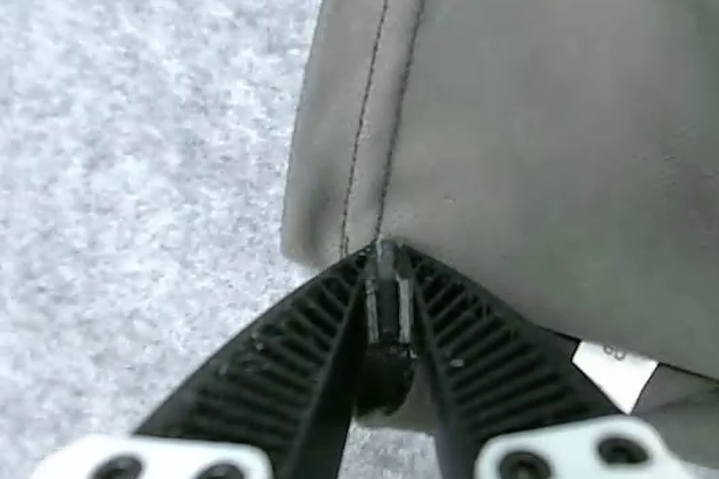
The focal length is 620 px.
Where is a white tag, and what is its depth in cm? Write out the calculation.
Pixel: (621, 373)
Edges: (577, 351), (643, 389)
Span in the image = sqrt((643 - 577)^2 + (389 - 351)^2) = 76 px
True span ≈ 1.6 cm
Depth = focal length * true span / span in the image = 620 * 1.6 / 76 = 13.1 cm
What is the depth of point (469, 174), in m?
0.120
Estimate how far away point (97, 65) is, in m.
0.125
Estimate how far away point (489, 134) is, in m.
0.120
